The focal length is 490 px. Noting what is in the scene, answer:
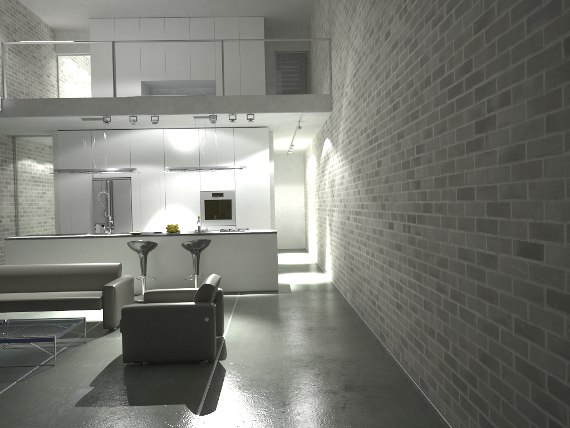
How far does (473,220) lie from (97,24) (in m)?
11.7

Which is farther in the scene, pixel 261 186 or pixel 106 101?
pixel 261 186

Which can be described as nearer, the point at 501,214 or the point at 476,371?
the point at 501,214

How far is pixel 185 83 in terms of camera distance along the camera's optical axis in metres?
12.3

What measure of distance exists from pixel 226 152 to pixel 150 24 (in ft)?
14.5

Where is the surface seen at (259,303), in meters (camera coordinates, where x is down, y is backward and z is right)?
(1.29, -7.15, -0.37)

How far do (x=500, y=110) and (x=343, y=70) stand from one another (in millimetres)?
5076

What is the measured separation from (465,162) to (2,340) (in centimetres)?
421

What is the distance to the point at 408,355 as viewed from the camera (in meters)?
4.08

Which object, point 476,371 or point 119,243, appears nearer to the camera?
point 476,371

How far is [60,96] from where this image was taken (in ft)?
41.8

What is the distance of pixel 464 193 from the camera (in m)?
2.83

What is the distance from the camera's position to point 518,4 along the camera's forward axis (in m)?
2.18

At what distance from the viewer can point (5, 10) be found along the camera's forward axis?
10240mm

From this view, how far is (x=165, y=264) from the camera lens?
26.4ft

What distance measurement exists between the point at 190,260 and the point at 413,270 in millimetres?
4909

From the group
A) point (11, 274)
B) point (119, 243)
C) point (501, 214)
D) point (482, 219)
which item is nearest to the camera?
point (501, 214)

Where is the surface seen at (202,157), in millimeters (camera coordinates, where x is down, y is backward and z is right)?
(-1135, -9915, -1660)

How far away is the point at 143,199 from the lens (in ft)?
32.5

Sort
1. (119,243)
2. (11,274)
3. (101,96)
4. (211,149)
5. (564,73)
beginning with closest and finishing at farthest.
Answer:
(564,73) → (11,274) → (119,243) → (211,149) → (101,96)

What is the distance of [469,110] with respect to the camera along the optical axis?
2.73m

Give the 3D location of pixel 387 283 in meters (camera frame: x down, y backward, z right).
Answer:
(0.67, -4.74, 0.99)

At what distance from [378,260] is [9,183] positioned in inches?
334
